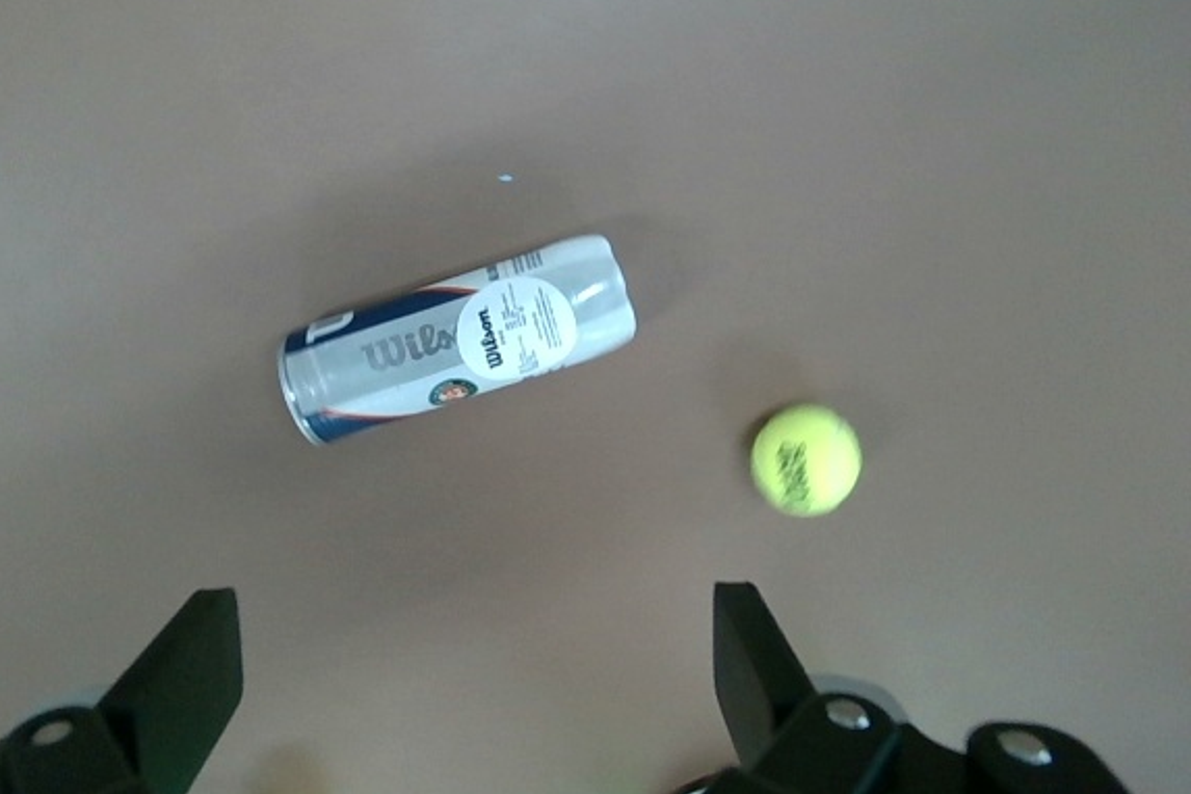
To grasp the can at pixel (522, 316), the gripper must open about 0.071 m.
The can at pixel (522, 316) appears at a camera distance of 0.468 m.
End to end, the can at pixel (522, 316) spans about 0.209 m.
